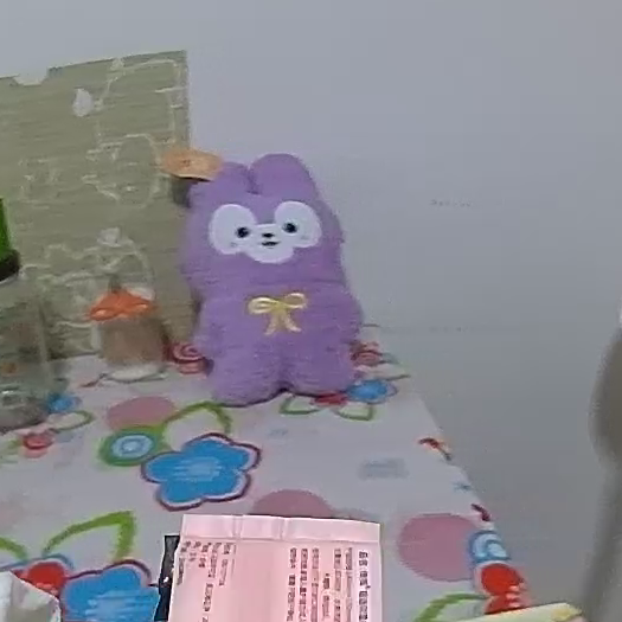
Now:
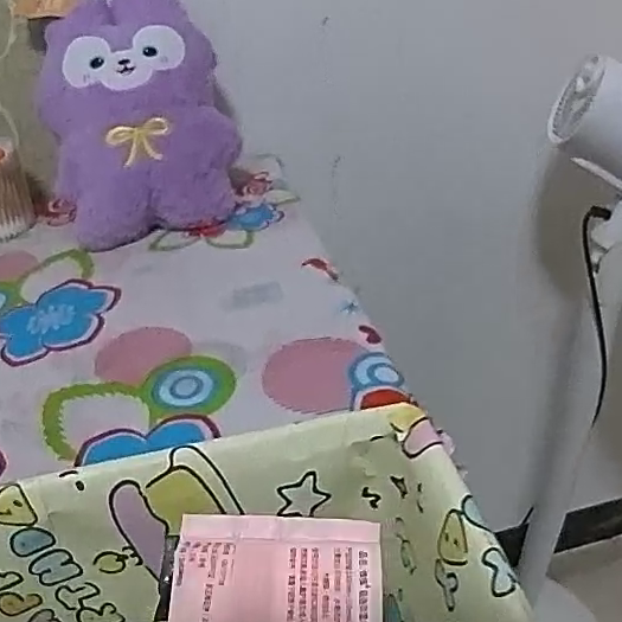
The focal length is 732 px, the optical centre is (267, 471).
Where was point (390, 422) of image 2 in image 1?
[554, 616]
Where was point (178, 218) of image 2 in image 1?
[306, 385]
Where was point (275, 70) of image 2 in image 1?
[387, 246]
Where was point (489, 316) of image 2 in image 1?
[550, 477]
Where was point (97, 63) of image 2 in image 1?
[243, 233]
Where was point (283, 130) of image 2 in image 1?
[389, 302]
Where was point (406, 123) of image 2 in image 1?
[496, 302]
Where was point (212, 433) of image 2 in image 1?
hidden
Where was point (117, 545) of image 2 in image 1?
out of view
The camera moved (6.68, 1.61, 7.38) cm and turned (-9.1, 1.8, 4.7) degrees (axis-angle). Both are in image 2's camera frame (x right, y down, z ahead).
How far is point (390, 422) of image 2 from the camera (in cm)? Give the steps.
Same point in image 1: (554, 616)
Lens distortion: too large to triangulate
Depth ≈ 17.6 cm
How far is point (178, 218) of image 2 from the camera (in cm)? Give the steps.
Same point in image 1: (306, 385)
Lens distortion: too large to triangulate
Depth ≈ 48.9 cm
